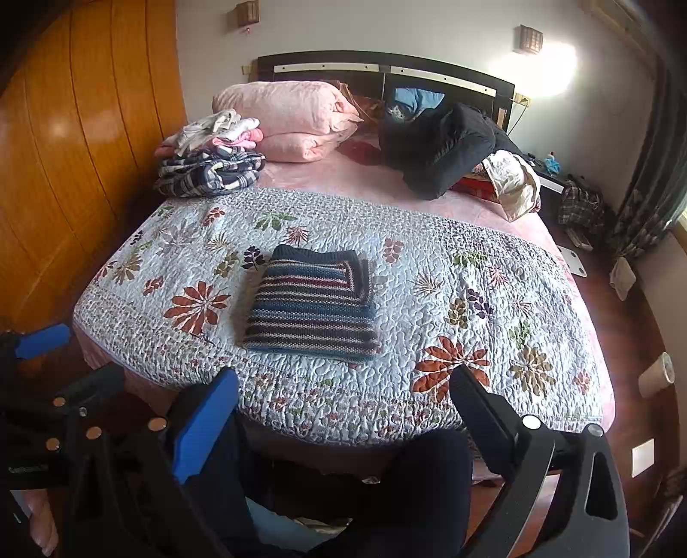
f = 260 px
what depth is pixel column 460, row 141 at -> About 75.8 cm.
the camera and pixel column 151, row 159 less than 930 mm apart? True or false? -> false
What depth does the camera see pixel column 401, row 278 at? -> The depth is 63.4 cm.
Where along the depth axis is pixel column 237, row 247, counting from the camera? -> The depth is 69.2 cm.
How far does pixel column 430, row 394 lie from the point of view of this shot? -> That's 43.7 cm.
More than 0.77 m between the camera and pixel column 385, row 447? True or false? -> false
